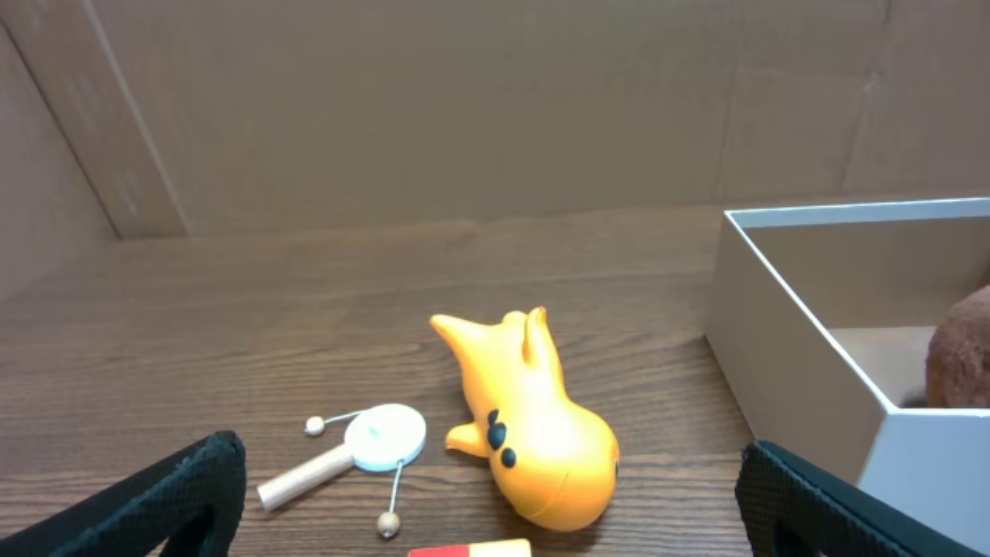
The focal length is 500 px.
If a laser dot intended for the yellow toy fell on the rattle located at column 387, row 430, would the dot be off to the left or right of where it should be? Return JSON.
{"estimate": "left"}
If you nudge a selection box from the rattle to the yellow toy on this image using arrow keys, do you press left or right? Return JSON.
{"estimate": "right"}
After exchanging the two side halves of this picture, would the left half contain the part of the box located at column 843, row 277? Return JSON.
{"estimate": "yes"}
